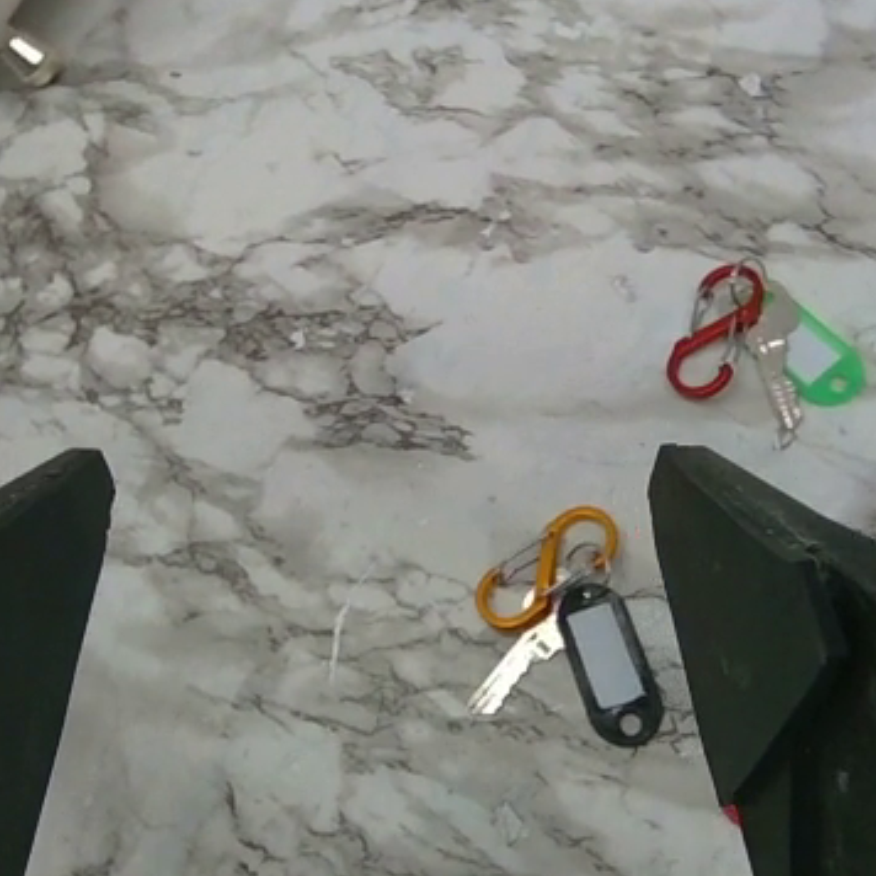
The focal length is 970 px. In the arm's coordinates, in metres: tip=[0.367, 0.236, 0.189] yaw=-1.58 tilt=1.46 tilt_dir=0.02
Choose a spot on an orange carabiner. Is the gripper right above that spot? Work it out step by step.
Orange carabiner: pixel (542, 552)
Where the gripper would land: (565, 708)
Gap right in the picture ≈ -0.001 m
Gap up in the picture ≈ 0.048 m
Picture right, in the arm's axes = (cos(yaw), sin(yaw)) = (cos(-1.58), sin(-1.58)) = (-0.009, -1.000)
Picture up, in the arm's axes = (-sin(yaw), cos(yaw)) = (1.000, -0.009)
Move = gap right × picture right + gap up × picture up = -0.001 × (-0.009, -1.000) + 0.048 × (1.000, -0.009) = (0.048, 0.001) m
Target = tip + move = (0.367, 0.236) + (0.048, 0.001) = (0.415, 0.237) m
Distance to move = √(0.048² + 0.001²) = 0.048 m
Lined up (within 0.02 m)? 0.048 ≥ 0.02, so no
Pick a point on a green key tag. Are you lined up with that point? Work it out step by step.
Green key tag: pixel (825, 367)
Where the gripper would land: (565, 708)
Gap right in the picture ≈ 0.096 m
Gap up in the picture ≈ 0.097 m
Picture right, in the arm's axes = (cos(yaw), sin(yaw)) = (cos(-1.58), sin(-1.58)) = (-0.009, -1.000)
Picture up, in the arm's axes = (-sin(yaw), cos(yaw)) = (1.000, -0.009)
Move = gap right × picture right + gap up × picture up = 0.096 × (-0.009, -1.000) + 0.097 × (1.000, -0.009) = (0.096, -0.097) m
Target = tip + move = (0.367, 0.236) + (0.096, -0.097) = (0.463, 0.139) m
Distance to move = √(0.096² + (-0.097)²) = 0.136 m
Lined up (within 0.02 m)? 0.136 ≥ 0.02, so no
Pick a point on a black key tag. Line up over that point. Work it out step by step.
Black key tag: pixel (623, 704)
Where the gripper would land: (565, 708)
Gap right in the picture ≈ 0.018 m
Gap up in the picture ≈ -0.001 m
Picture right, in the arm's axes = (cos(yaw), sin(yaw)) = (cos(-1.58), sin(-1.58)) = (-0.009, -1.000)
Picture up, in the arm's axes = (-sin(yaw), cos(yaw)) = (1.000, -0.009)
Move = gap right × picture right + gap up × picture up = 0.018 × (-0.009, -1.000) + (-0.001) × (1.000, -0.009) = (-0.001, -0.018) m
Target = tip + move = (0.367, 0.236) + (-0.001, -0.018) = (0.366, 0.218) m
Distance to move = √((-0.001)² + (-0.018)²) = 0.018 m
Lined up before the move (within 0.02 m)? 0.018 < 0.02, so yes
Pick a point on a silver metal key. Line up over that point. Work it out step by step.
Silver metal key: pixel (781, 316)
Where the gripper would land: (565, 708)
Gap right in the picture ≈ 0.087 m
Gap up in the picture ≈ 0.117 m
Picture right, in the arm's axes = (cos(yaw), sin(yaw)) = (cos(-1.58), sin(-1.58)) = (-0.009, -1.000)
Picture up, in the arm's axes = (-sin(yaw), cos(yaw)) = (1.000, -0.009)
Move = gap right × picture right + gap up × picture up = 0.087 × (-0.009, -1.000) + 0.117 × (1.000, -0.009) = (0.116, -0.088) m
Target = tip + move = (0.367, 0.236) + (0.116, -0.088) = (0.483, 0.148) m
Distance to move = √(0.116² + (-0.088)²) = 0.146 m
Lined up before the move (within 0.02 m)? 0.146 ≥ 0.02, so no
